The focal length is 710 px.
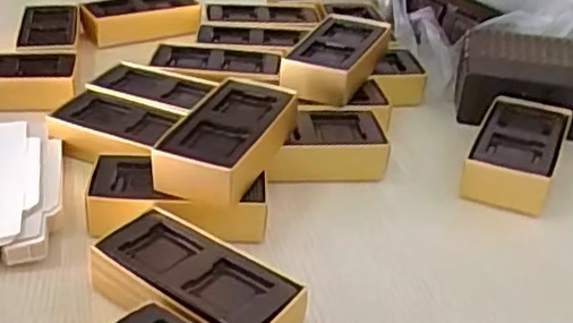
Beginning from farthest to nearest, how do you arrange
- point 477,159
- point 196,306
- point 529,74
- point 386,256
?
point 529,74, point 477,159, point 386,256, point 196,306

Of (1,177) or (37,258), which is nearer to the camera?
(37,258)

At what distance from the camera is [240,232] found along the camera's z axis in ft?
1.456

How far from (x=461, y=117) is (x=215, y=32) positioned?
247 millimetres

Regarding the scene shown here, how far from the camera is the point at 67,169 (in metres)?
0.536

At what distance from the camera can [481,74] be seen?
59.5cm

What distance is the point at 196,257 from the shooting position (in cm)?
39.5

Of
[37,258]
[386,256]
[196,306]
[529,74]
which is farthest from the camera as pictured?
[529,74]

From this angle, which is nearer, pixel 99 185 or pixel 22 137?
pixel 99 185

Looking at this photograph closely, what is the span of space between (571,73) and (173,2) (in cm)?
40.9

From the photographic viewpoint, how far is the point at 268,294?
1.218 ft

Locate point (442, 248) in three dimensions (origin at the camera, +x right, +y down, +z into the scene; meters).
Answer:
(0.100, 0.056, 0.472)

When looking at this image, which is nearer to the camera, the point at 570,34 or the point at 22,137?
the point at 22,137

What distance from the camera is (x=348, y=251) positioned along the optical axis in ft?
1.513

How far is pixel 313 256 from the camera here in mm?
455

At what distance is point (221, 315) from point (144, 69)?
318 millimetres

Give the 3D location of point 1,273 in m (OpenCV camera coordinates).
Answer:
(-0.172, 0.068, 0.414)

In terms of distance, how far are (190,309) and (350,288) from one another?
0.115m

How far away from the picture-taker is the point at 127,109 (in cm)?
55.2

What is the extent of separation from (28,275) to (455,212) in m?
0.289

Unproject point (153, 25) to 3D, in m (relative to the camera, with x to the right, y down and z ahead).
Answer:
(-0.141, -0.145, 0.749)

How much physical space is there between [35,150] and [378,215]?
263 millimetres

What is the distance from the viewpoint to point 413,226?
0.497 m
